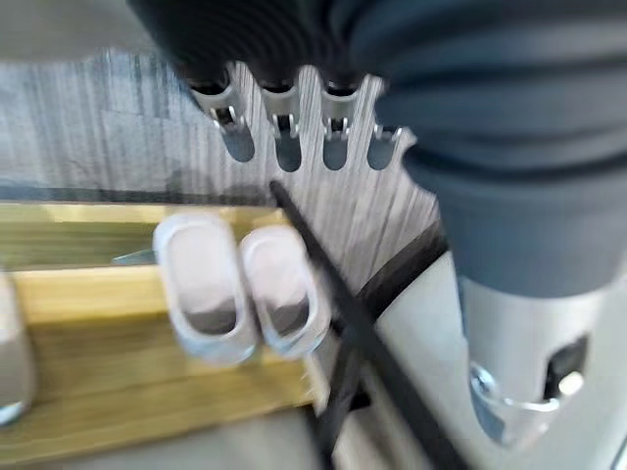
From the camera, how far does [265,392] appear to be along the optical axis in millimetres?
474

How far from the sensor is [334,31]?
2.51 inches

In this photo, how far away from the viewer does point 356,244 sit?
911 mm

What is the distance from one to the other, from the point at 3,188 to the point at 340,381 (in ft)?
2.290

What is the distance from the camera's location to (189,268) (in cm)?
36.4

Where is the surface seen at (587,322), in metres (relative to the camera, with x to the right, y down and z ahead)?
(0.060, 0.016, 0.069)

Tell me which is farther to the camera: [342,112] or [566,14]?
[342,112]

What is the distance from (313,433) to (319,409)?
3.2cm

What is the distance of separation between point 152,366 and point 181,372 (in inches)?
1.74

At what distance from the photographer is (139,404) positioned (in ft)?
1.402

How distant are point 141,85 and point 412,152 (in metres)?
0.649

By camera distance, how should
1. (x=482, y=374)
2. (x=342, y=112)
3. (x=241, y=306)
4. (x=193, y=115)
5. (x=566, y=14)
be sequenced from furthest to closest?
(x=193, y=115) > (x=241, y=306) > (x=342, y=112) > (x=482, y=374) > (x=566, y=14)

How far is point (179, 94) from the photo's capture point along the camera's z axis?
573 millimetres

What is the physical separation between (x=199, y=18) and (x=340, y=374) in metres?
0.377

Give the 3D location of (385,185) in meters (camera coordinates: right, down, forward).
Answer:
(0.179, -0.185, 0.843)

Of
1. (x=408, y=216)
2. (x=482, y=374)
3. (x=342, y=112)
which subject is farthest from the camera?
(x=408, y=216)

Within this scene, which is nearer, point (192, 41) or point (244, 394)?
point (192, 41)

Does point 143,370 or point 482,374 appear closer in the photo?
point 482,374

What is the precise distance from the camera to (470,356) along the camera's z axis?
0.088 m

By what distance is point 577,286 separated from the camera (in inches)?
2.48

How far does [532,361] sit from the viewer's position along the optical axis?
0.076 metres

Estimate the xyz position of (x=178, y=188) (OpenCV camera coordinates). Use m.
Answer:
(-0.305, -0.139, 0.663)

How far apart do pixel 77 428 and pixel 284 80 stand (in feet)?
1.621
